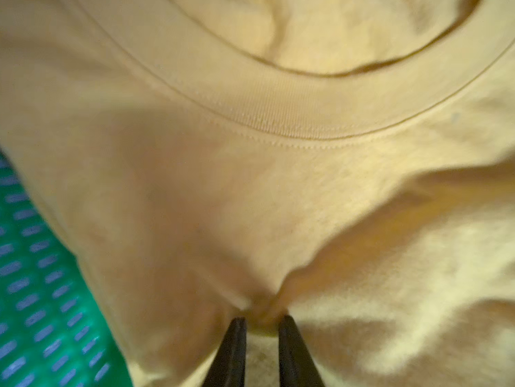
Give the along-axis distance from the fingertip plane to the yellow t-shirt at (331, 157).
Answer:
About 1in along the axis.
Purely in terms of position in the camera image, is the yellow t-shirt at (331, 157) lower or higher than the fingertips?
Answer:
The yellow t-shirt at (331, 157) is higher in the camera image.
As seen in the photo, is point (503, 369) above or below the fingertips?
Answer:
In the photo, point (503, 369) is below the fingertips.
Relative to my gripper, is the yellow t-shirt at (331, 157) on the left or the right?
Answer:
Right!
